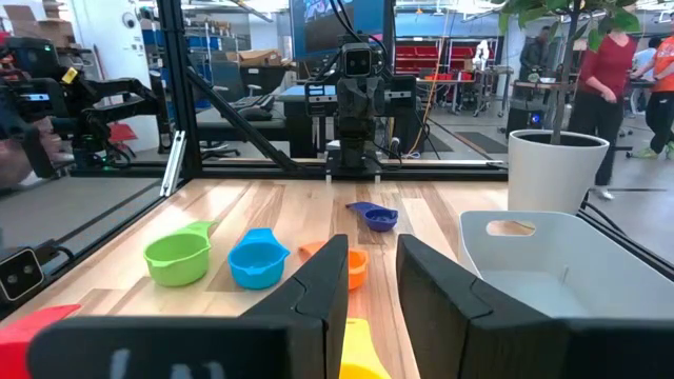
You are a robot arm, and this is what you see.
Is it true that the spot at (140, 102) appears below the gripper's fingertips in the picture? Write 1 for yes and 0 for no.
0
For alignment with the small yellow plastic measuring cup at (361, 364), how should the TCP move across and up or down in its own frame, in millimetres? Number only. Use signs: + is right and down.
(3, 145)
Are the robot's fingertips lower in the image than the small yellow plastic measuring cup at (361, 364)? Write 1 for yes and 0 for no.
0
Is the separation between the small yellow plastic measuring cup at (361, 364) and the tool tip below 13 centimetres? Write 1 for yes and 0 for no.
0
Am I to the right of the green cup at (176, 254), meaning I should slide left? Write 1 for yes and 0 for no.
1
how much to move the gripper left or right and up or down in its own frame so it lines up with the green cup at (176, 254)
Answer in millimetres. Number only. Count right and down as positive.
(-215, 163)
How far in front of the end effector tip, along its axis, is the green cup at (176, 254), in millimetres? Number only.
272
